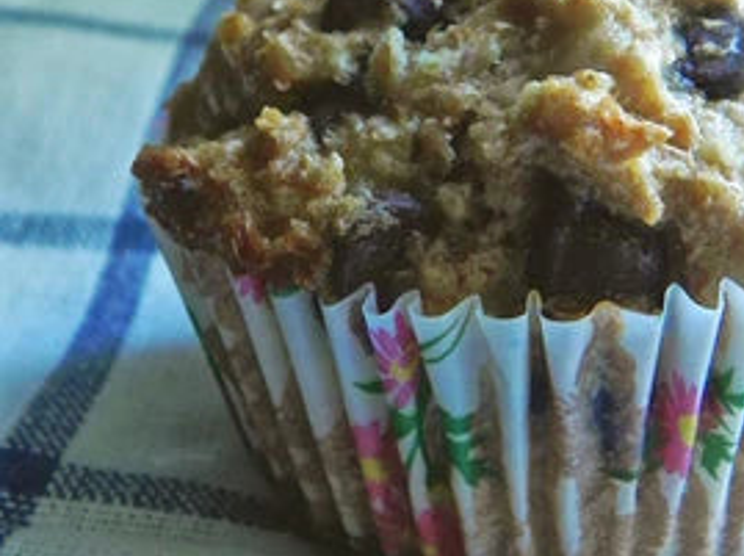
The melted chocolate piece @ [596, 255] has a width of 0.5 inches.
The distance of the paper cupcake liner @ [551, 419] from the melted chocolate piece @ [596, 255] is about 0.7 inches.
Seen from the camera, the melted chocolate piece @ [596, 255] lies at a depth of 7.2 inches.
